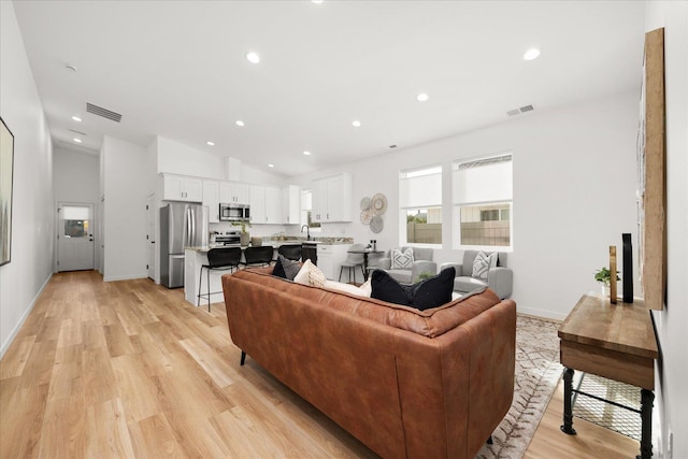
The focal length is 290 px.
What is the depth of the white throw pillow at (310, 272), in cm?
208.2
